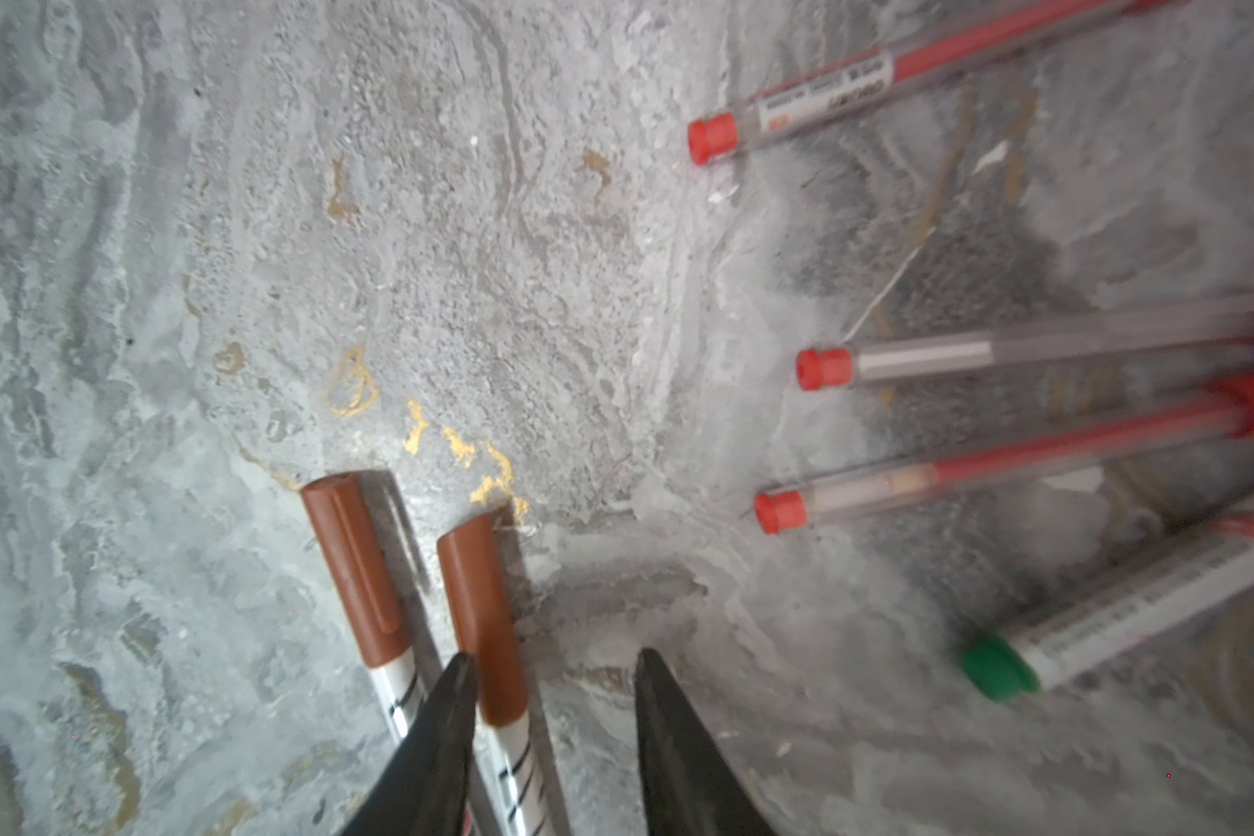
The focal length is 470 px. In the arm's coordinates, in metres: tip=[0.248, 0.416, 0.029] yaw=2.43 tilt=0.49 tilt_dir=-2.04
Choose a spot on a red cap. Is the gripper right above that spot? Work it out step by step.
Red cap: at (713, 137)
Spot straight below the gripper: (569, 648)
Gap right in the picture ≈ 0.030 m
Gap up in the picture ≈ 0.104 m
Picture right, in the arm's axes = (cos(yaw), sin(yaw)) = (cos(2.43), sin(2.43)) = (-0.757, 0.653)
Picture up, in the arm's axes = (-sin(yaw), cos(yaw)) = (-0.653, -0.757)
Move = gap right * picture right + gap up * picture up = 0.030 * (-0.757, 0.653) + 0.104 * (-0.653, -0.757) = (-0.091, -0.059) m
New position = tip + move = (0.248, 0.416) + (-0.091, -0.059) = (0.157, 0.357) m
Distance to move = sqrt((-0.091)^2 + (-0.059)^2) = 0.108 m
Lined up (within 0.02 m)? 0.108 >= 0.02, so no
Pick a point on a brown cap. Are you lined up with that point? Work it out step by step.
Brown cap: at (332, 498)
Spot straight below the gripper: (569, 648)
Gap right in the picture ≈ -0.052 m
Gap up in the picture ≈ 0.032 m
Picture right, in the arm's axes = (cos(yaw), sin(yaw)) = (cos(2.43), sin(2.43)) = (-0.757, 0.653)
Picture up, in the arm's axes = (-sin(yaw), cos(yaw)) = (-0.653, -0.757)
Move = gap right * picture right + gap up * picture up = -0.052 * (-0.757, 0.653) + 0.032 * (-0.653, -0.757) = (0.018, -0.058) m
New position = tip + move = (0.248, 0.416) + (0.018, -0.058) = (0.266, 0.358) m
Distance to move = sqrt(0.018^2 + (-0.058)^2) = 0.061 m
Lined up (within 0.02 m)? 0.061 >= 0.02, so no
